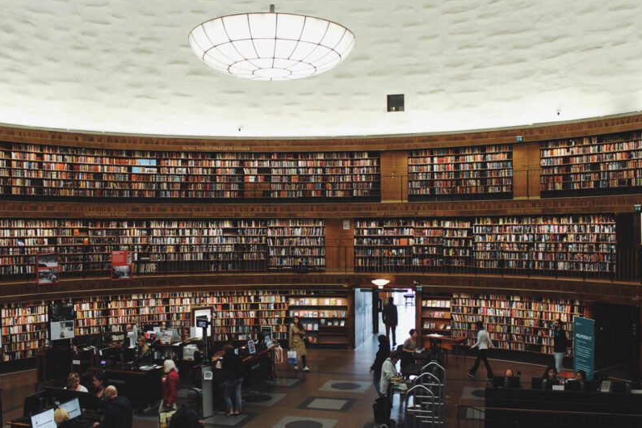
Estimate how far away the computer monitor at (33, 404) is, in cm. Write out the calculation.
Endpoints: (42, 392), (23, 416)
Physical size ≈ 39.6 cm
Size in pixels = √((42 − 23)² + (416 − 392)²) = 31 px
Focal length ≈ 540 px
Distance = focal length × physical size ÷ size in pixels = 540 × 39.6 ÷ 31 = 689.8 cm
